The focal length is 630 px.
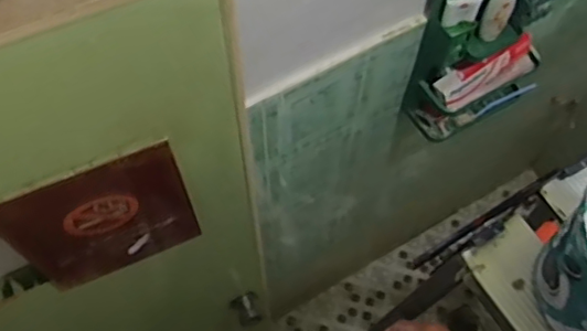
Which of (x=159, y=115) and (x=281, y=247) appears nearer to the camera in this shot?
(x=159, y=115)

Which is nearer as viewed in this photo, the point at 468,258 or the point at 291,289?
the point at 468,258

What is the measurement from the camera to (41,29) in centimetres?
47.7

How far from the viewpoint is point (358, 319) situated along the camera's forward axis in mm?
2446

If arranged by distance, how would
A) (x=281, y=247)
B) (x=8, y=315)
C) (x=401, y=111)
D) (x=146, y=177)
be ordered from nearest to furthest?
(x=146, y=177)
(x=401, y=111)
(x=281, y=247)
(x=8, y=315)

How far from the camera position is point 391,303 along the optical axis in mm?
2427

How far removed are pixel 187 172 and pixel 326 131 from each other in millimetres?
533

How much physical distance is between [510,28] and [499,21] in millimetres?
46

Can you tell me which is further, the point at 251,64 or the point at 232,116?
the point at 251,64

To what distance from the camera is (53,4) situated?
1.587ft

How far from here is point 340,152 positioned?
1.402 metres

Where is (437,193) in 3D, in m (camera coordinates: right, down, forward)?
(0.576, 0.112, 2.505)

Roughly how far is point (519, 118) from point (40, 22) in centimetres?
197.6

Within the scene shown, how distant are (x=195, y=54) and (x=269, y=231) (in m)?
1.044

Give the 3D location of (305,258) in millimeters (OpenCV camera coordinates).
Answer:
(37, 290, 1959)

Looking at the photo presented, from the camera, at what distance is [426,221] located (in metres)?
2.587

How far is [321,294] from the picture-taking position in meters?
2.550

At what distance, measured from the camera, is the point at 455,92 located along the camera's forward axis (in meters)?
1.203

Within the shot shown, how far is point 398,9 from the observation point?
1036mm

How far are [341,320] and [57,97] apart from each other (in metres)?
2.023

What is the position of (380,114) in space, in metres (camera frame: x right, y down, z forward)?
(0.184, -0.109, 1.333)

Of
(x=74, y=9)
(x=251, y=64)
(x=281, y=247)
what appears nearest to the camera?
(x=74, y=9)

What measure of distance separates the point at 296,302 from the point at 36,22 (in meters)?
2.026
